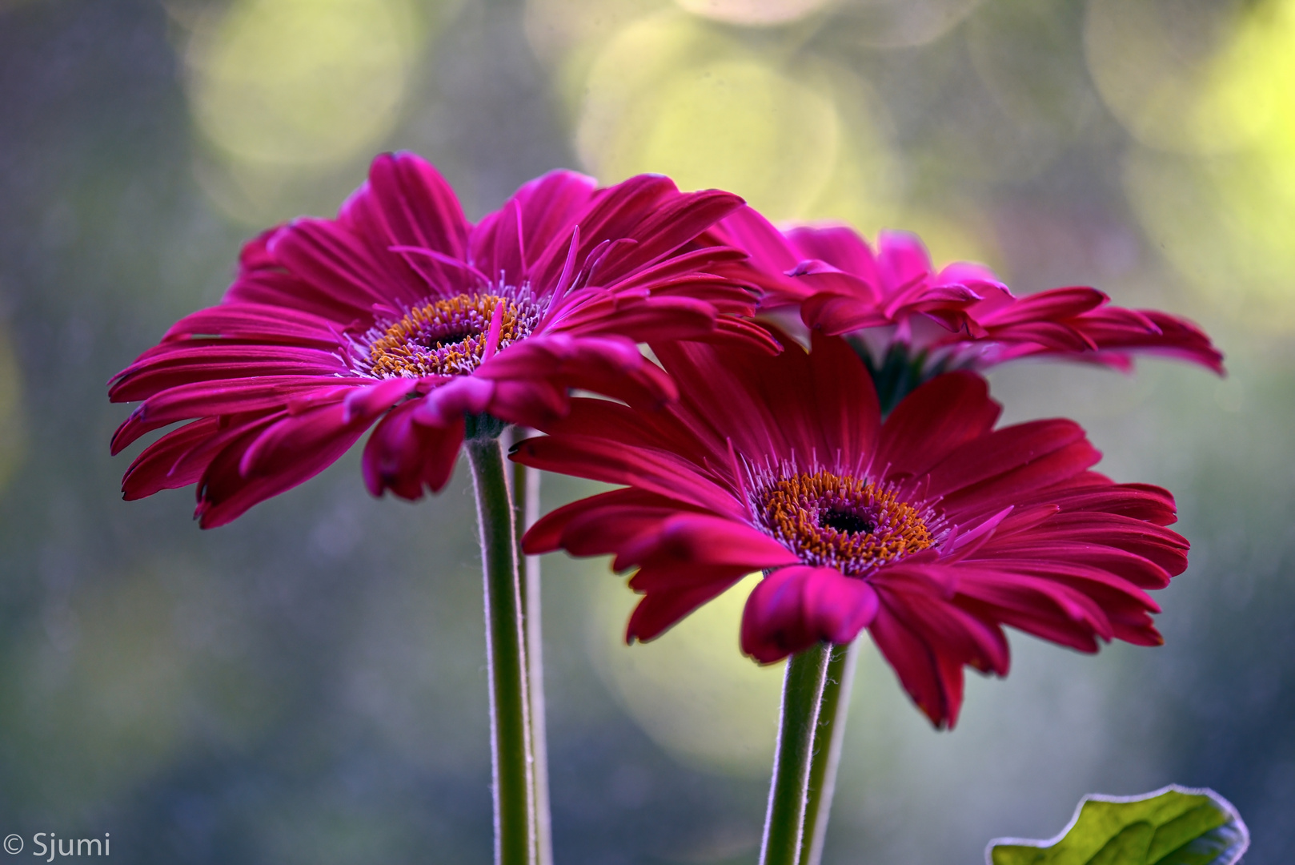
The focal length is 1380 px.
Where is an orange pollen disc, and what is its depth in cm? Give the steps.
Location: (842, 521)
Edges: (756, 504), (934, 541)
Size in pixels = √((934 − 756)² + (541 − 504)²) = 182 px
True size ≈ 2.6 cm
Depth = focal length × true size ÷ size in pixels = 1380 × 2.6 ÷ 182 = 19.7 cm
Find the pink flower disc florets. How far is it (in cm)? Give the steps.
Location: (444, 333)
Edges: (349, 360), (545, 305)
Size in pixels = √((545 − 349)² + (360 − 305)²) = 204 px
True size ≈ 3.1 cm
Depth = focal length × true size ÷ size in pixels = 1380 × 3.1 ÷ 204 = 21.0 cm
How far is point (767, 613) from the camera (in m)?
0.148
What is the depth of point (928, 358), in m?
0.214
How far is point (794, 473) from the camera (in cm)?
20.3
